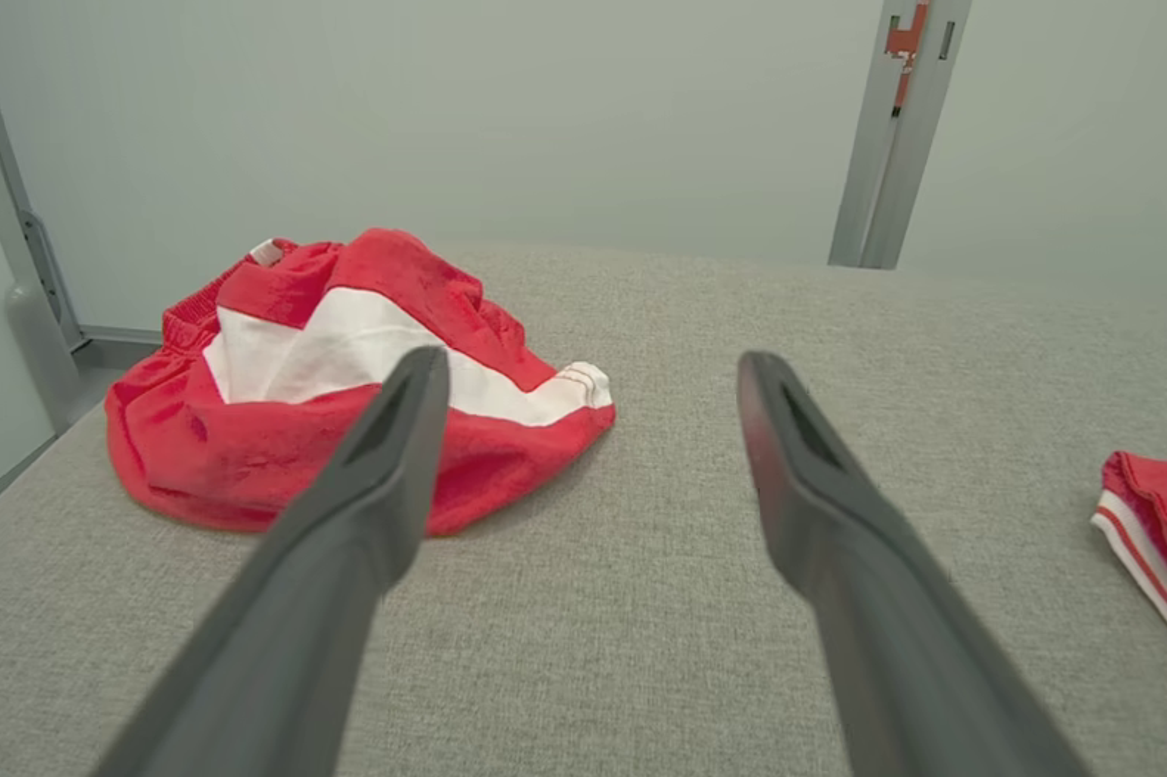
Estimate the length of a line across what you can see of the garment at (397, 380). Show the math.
Physical size ≈ 23.4 cm
Opposite edges: (123, 377), (608, 384)
Size in pixels = √((608 − 123)² + (384 − 377)²) = 485 px
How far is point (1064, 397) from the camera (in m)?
0.344
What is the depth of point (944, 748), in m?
0.056
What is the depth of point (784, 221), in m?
0.785
